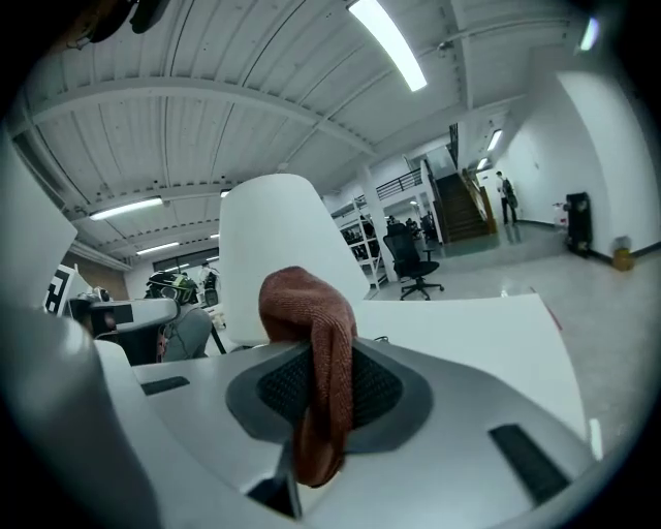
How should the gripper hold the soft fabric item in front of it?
Pinch a fold firmly and lift
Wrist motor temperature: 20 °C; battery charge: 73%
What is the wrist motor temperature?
20 °C
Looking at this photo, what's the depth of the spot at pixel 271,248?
~0.15 m
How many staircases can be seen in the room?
One
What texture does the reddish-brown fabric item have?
A ribbed, knitted texture
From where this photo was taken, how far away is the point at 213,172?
~2.08 m
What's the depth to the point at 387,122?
~2.10 m
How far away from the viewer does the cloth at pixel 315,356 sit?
~0.08 m
